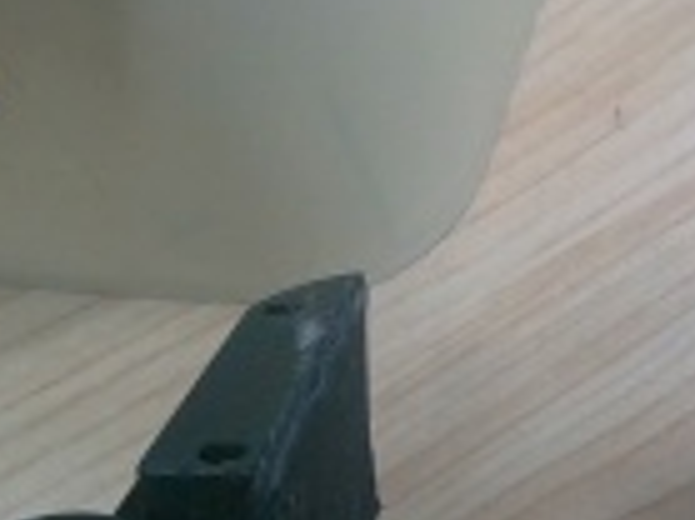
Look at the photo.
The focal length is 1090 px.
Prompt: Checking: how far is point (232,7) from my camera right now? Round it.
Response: 12cm

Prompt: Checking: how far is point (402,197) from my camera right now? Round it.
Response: 15cm

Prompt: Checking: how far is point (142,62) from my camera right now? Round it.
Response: 12cm

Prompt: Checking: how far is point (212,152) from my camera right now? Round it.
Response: 13cm

